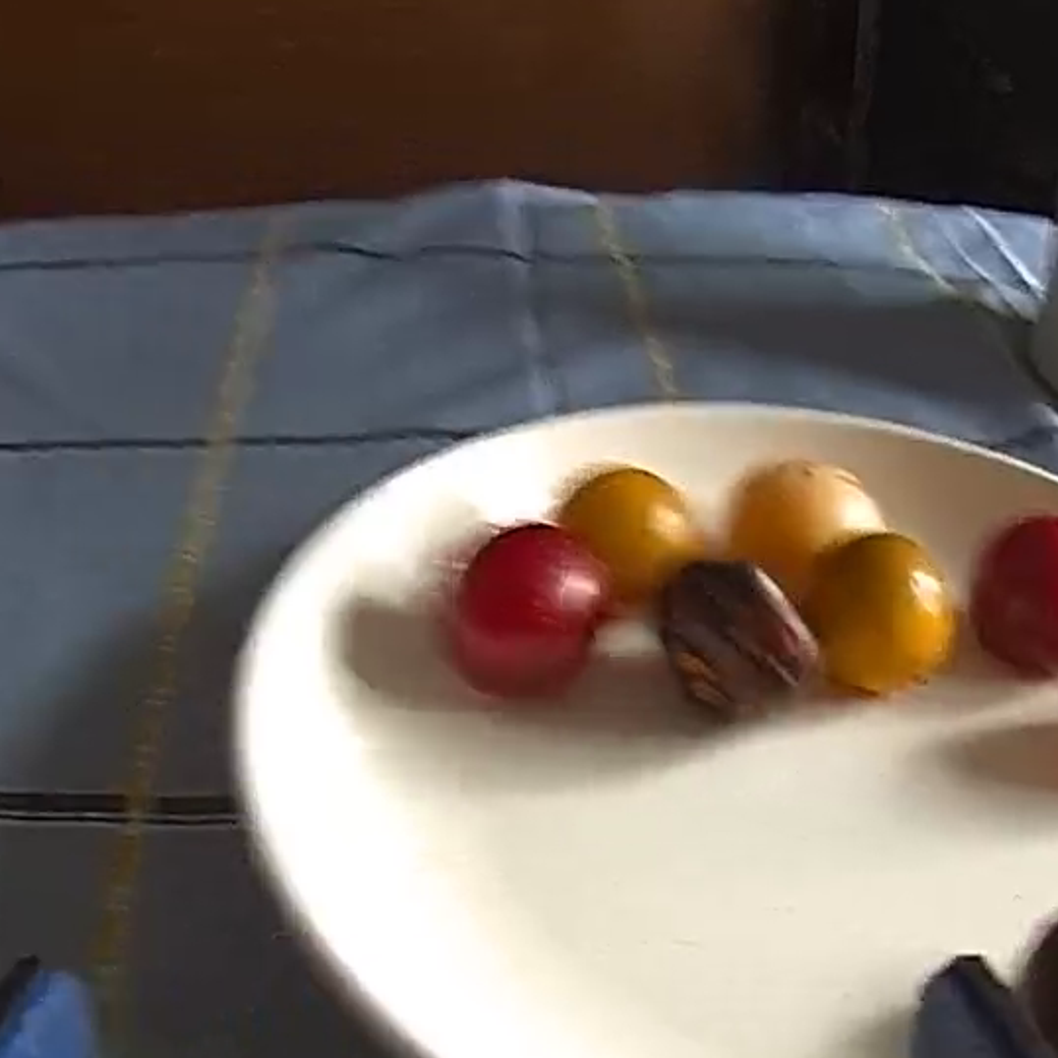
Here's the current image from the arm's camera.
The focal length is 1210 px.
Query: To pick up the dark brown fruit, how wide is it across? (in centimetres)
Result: 3.1cm
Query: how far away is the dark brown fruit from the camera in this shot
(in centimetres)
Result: 26.1cm
